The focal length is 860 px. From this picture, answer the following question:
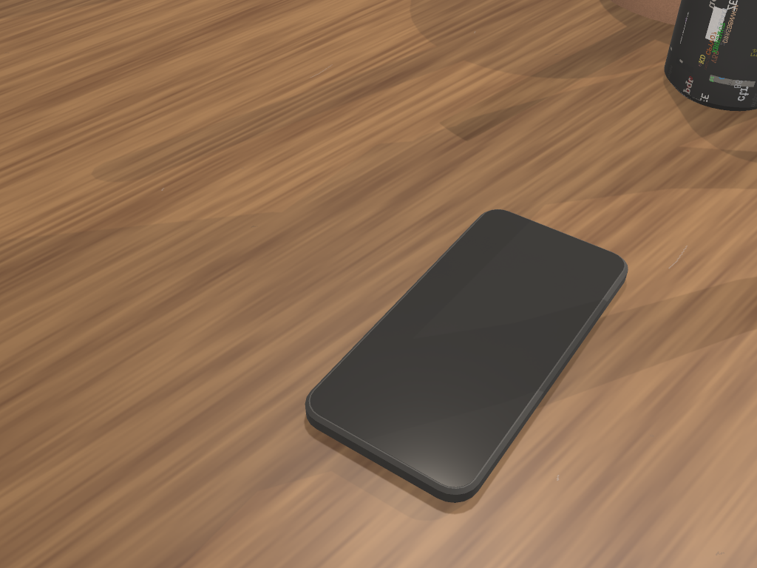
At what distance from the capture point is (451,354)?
1.144 feet

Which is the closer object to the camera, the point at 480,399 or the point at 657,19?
the point at 480,399

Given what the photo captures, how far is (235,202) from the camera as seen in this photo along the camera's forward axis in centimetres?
43.6

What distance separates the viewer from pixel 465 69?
53.8cm

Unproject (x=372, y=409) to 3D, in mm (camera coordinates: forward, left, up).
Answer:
(328, 2, -48)

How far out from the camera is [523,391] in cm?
33.4

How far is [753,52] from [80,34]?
16.50 inches

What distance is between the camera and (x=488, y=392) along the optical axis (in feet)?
1.096

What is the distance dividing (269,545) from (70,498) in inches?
2.97

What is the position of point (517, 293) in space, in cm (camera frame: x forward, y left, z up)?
(37.6, -6.1, -0.4)

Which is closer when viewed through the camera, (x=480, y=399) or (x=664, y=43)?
(x=480, y=399)

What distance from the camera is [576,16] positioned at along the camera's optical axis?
59.4 centimetres

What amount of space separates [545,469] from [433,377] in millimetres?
56

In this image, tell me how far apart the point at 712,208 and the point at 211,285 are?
0.253 metres

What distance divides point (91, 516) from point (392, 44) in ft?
1.219

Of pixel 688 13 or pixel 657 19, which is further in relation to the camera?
pixel 657 19

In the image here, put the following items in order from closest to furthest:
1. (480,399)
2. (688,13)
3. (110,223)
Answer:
(480,399) < (110,223) < (688,13)

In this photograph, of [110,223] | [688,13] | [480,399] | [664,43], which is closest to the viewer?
[480,399]

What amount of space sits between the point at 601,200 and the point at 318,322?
166 millimetres

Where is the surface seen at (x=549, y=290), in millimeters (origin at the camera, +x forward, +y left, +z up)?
(377, -75, -3)

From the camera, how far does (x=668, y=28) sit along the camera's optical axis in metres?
0.581

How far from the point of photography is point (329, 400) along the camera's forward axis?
0.331 meters

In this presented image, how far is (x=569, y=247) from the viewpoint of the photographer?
1.308 ft
